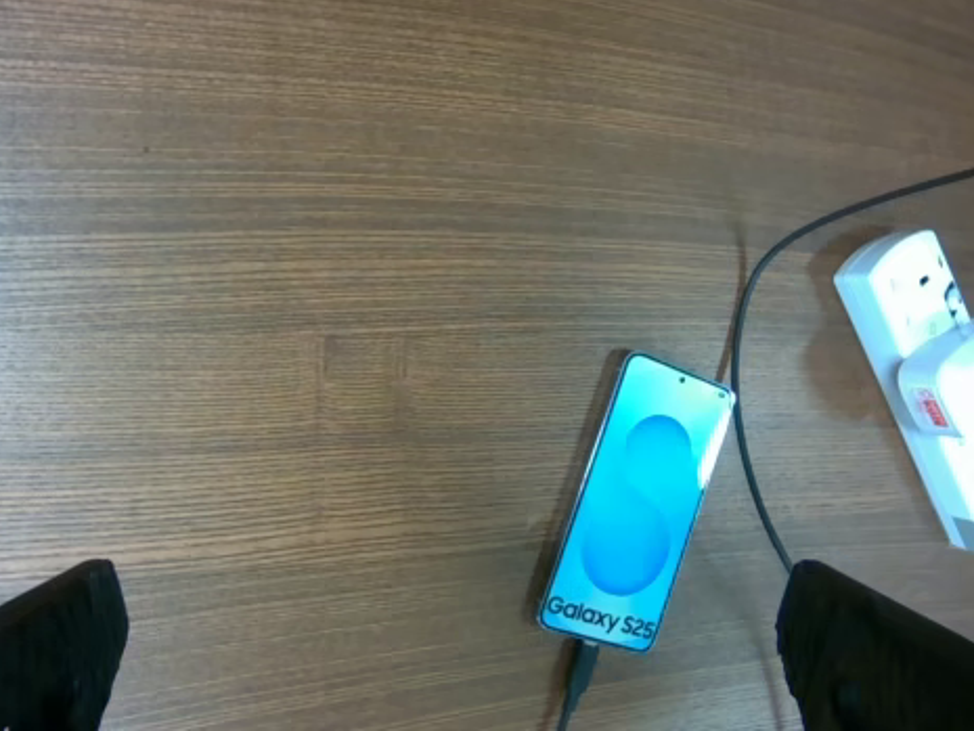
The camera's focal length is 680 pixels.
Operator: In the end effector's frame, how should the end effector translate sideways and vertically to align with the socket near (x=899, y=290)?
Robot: right 9.6 inches, down 2.3 inches
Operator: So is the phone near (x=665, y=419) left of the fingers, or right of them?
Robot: right
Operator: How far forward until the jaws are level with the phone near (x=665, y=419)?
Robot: 9.0 inches
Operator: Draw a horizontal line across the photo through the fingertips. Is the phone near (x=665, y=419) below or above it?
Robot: above
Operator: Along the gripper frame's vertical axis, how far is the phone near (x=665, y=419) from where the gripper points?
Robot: down 4.4 inches
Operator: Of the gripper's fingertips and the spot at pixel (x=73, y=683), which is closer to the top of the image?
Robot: the gripper's fingertips
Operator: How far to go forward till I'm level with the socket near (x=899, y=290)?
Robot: 11.1 inches
